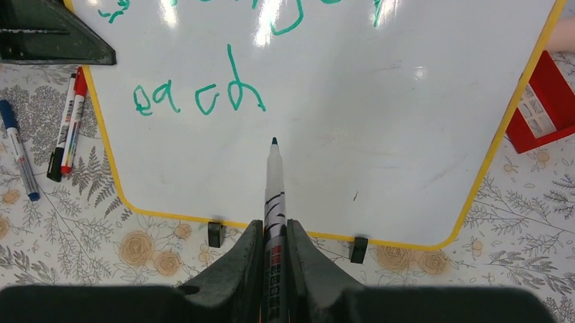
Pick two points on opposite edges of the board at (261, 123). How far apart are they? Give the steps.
True size ≈ 34.6 cm
Edges: (99, 123), (507, 123)
Apparent size = 507 - 99 = 408 px
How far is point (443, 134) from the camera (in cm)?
26.3
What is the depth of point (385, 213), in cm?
31.6
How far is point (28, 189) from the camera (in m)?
0.393
